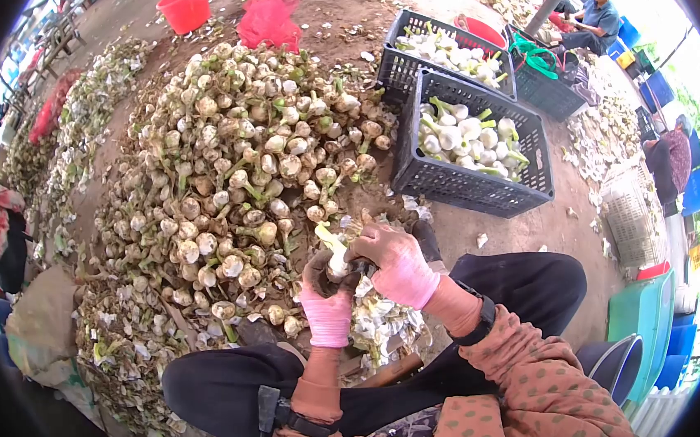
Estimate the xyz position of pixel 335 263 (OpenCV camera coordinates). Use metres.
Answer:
(-0.020, 0.064, 0.357)

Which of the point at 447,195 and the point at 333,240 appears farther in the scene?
the point at 447,195

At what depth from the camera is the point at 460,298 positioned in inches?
11.53

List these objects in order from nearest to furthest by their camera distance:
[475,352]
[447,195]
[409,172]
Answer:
[475,352] < [409,172] < [447,195]

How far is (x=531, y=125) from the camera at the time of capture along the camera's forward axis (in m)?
0.638

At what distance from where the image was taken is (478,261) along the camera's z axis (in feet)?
1.700

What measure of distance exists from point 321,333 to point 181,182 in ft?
1.888

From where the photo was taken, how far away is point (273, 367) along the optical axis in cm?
41.3

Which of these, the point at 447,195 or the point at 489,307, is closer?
the point at 489,307

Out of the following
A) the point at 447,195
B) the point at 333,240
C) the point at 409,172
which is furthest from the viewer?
the point at 447,195

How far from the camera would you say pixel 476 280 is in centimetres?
47.9

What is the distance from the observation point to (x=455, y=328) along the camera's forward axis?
11.15 inches

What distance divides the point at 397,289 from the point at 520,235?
0.708 meters

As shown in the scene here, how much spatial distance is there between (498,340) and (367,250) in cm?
20.9

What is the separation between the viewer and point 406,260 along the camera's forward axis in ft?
0.961

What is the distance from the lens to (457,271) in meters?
0.558

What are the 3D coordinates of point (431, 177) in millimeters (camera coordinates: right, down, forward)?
(204, -102, 611)

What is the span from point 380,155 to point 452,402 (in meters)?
0.684

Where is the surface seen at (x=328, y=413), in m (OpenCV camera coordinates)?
(-0.029, 0.256, 0.258)

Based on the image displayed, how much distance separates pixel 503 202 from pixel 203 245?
84.2cm

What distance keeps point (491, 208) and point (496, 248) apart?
0.433ft

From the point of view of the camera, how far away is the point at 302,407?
0.841ft
